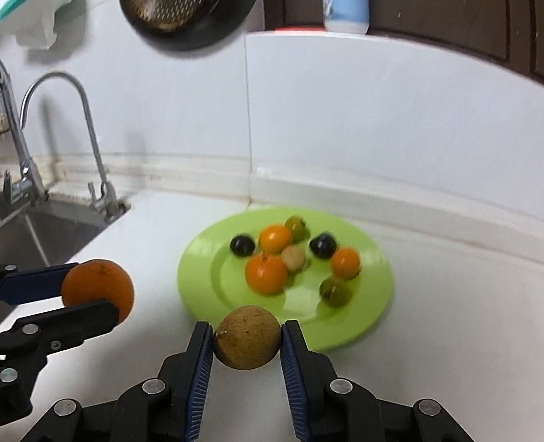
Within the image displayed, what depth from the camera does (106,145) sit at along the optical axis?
510 millimetres

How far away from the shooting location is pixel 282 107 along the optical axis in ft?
1.251

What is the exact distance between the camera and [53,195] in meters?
0.536

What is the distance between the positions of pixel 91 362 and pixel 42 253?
0.259m

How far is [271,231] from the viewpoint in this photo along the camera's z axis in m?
0.332

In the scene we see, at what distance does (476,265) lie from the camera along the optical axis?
0.326 m

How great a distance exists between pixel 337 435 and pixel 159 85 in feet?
1.581

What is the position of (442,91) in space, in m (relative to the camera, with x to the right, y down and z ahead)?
(0.210, -0.160, 0.300)

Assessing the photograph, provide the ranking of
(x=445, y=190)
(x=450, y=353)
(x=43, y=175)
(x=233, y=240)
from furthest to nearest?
(x=43, y=175)
(x=445, y=190)
(x=233, y=240)
(x=450, y=353)

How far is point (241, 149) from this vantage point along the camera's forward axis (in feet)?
1.425

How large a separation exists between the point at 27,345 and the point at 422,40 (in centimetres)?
49.1

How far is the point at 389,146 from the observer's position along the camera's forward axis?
14.21 inches

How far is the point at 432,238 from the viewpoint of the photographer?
0.376m

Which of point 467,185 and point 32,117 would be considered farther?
point 32,117

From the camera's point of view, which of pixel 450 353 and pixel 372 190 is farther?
pixel 372 190

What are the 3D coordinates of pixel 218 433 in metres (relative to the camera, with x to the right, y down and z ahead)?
(-0.035, 0.148, 0.170)

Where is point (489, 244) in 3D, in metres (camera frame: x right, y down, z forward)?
(0.317, 0.025, 0.352)

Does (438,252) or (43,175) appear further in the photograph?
(43,175)

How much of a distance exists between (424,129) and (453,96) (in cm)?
6.0

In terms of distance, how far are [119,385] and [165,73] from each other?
418 mm

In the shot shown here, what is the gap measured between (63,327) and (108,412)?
0.056 m

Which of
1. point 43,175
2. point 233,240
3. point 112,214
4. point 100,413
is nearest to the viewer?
point 100,413

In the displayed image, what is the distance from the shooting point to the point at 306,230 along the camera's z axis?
14.39 inches
